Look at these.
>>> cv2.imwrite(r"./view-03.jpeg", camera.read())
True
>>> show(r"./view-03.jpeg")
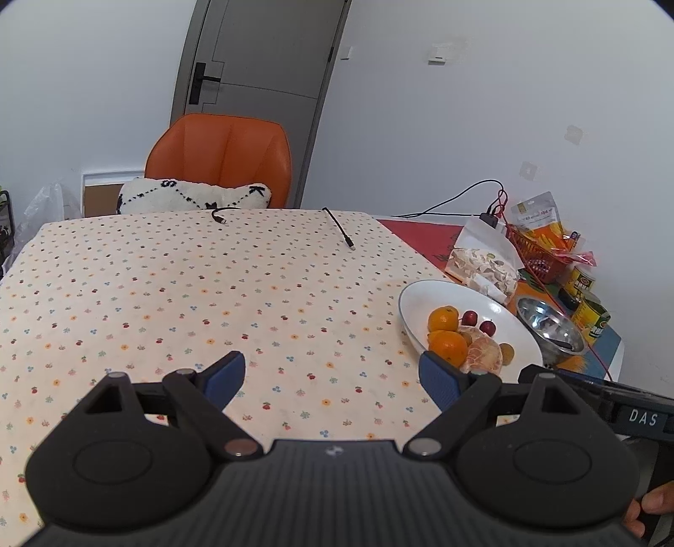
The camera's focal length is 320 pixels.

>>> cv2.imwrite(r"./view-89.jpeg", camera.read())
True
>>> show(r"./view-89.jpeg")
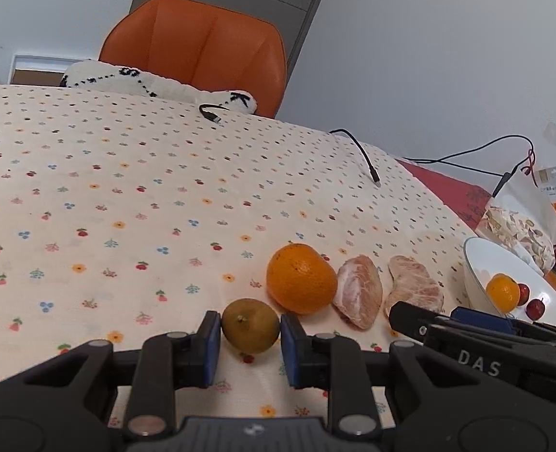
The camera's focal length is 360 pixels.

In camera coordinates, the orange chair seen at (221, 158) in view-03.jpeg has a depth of 91.5 cm.
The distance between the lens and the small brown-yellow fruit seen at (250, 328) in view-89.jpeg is 14.8 cm.
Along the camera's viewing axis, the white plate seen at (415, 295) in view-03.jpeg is 40.0 cm out.
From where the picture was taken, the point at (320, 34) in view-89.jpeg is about 160.3 cm away.
